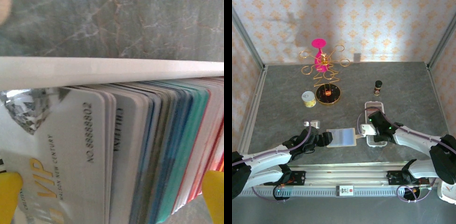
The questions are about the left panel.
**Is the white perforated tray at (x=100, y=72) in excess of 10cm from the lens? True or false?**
False

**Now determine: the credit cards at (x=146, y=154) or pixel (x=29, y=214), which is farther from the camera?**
pixel (x=29, y=214)

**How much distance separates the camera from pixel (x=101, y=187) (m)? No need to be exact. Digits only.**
0.07

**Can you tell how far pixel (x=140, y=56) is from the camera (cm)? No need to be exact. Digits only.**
12

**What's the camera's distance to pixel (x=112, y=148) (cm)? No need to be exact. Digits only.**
7

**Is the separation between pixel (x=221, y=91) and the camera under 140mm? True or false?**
True

